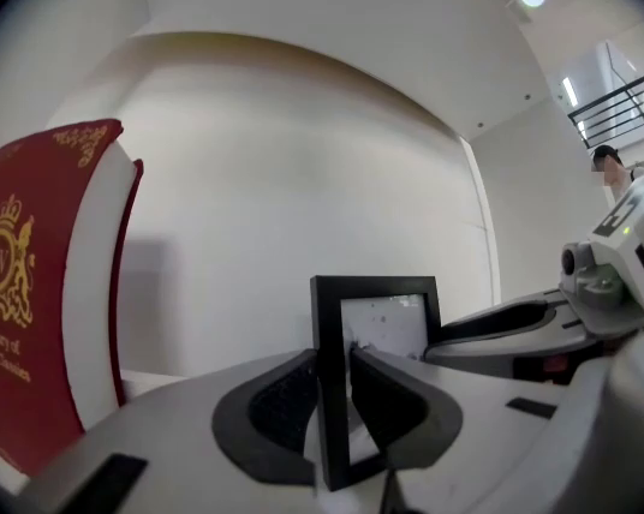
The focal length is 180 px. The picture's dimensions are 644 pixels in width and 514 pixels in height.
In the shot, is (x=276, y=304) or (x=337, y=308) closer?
(x=337, y=308)

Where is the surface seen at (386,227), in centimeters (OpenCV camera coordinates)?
(8.4, -3.9, 22.8)

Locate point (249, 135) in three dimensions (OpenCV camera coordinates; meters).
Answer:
(-0.091, -0.153, 0.196)

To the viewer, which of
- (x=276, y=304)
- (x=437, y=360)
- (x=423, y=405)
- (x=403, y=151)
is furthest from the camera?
(x=403, y=151)

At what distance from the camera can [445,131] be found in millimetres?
344

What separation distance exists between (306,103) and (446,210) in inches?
11.48

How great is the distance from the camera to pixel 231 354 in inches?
5.85

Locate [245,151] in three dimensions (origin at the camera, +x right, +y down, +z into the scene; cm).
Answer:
(-9.1, -12.5, 19.1)

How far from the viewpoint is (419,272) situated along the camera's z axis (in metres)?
0.23

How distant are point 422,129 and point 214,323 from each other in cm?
48.7

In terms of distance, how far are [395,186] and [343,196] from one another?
0.09 meters

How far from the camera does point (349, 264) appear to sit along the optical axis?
0.20 meters

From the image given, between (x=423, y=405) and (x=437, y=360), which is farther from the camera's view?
(x=437, y=360)

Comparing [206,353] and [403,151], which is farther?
[403,151]

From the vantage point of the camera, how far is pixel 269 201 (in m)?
0.19

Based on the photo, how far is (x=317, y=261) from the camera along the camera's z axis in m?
0.19

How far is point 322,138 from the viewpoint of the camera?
226 mm

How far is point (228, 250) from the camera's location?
167mm

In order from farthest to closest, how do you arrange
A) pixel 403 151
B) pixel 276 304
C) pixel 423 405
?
pixel 403 151 → pixel 276 304 → pixel 423 405

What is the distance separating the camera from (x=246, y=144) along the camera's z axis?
19.3 cm

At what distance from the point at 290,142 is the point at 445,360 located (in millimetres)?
271

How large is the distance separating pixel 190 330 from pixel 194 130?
0.23 meters

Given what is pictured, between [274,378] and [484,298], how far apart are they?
0.40 metres
